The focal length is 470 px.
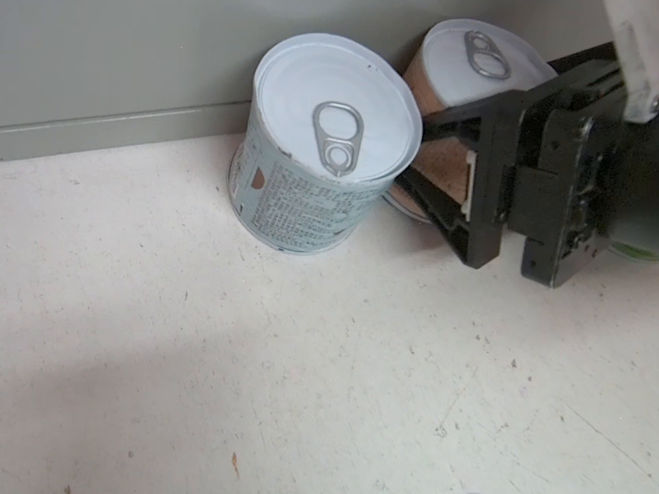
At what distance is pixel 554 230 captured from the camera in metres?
0.197

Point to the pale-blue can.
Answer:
(322,161)

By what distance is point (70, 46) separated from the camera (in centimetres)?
17.4

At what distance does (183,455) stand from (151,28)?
0.536ft

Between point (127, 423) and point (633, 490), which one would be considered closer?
point (127, 423)

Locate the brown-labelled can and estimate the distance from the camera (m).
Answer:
(459, 81), 0.237 m

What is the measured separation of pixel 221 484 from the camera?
18.4cm

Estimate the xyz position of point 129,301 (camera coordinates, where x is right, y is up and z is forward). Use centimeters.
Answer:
(-9.1, -2.3, 20.0)

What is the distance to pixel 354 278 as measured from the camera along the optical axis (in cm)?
24.8

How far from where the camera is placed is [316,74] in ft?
0.693

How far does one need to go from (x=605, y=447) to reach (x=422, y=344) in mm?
96

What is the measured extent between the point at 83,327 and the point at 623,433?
262mm

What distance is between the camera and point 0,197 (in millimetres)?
197

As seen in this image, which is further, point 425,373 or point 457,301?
point 457,301

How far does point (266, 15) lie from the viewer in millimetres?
205

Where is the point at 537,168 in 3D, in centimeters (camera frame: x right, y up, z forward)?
(7.3, 2.7, 19.6)

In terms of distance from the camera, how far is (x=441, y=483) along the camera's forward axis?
219 mm

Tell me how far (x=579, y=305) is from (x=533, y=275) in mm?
98

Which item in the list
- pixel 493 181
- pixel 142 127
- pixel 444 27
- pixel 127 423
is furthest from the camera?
pixel 444 27
